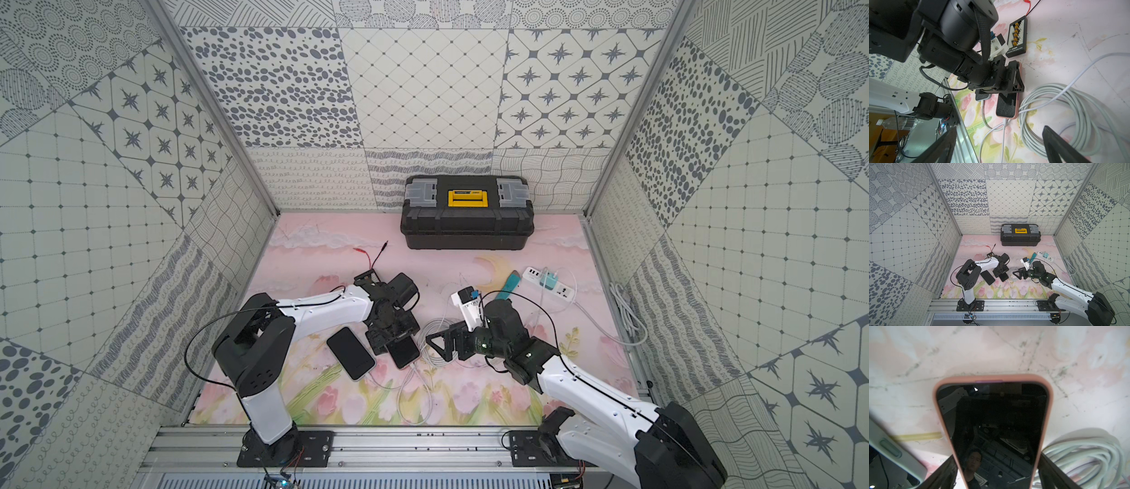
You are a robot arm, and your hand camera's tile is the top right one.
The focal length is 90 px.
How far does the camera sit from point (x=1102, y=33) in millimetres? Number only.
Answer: 189
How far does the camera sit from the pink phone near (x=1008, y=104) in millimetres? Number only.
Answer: 231
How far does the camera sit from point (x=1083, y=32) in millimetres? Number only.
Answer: 211
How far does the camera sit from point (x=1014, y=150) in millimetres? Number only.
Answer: 206
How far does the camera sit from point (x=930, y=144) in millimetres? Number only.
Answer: 437
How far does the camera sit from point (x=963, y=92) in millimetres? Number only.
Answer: 439
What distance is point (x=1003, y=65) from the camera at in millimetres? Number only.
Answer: 183
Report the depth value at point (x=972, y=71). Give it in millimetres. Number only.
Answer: 168
